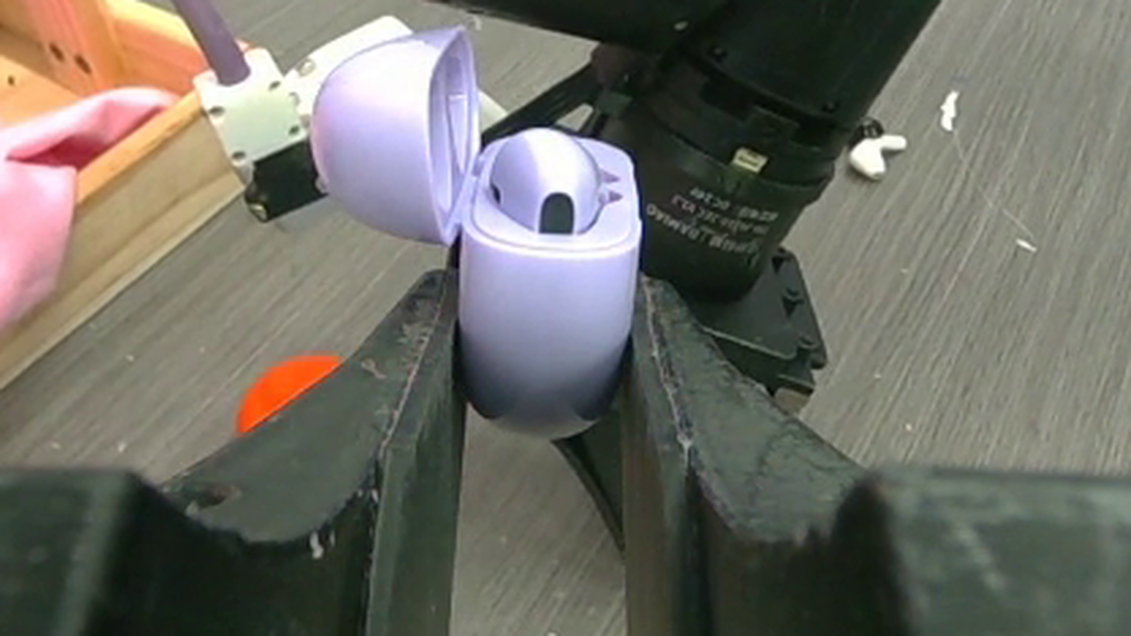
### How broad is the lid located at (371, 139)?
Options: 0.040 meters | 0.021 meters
0.021 meters

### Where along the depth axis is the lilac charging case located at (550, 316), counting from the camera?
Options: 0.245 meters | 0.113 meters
0.113 meters

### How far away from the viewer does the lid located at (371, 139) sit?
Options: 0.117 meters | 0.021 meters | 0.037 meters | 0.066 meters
0.117 meters

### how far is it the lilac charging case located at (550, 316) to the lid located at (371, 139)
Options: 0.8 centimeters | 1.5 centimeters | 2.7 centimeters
2.7 centimeters

